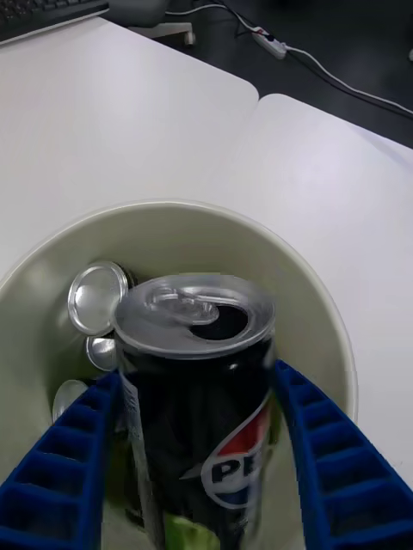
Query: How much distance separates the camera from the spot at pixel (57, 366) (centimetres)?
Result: ~25 centimetres
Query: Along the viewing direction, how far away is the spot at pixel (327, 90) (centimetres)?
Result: ~190 centimetres
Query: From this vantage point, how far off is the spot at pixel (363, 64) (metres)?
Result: ~1.98 metres
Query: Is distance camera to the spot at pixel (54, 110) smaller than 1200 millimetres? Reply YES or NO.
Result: YES
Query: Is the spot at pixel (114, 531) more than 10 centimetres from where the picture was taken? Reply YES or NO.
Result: YES
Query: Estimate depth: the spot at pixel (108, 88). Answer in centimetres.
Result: ~56 centimetres
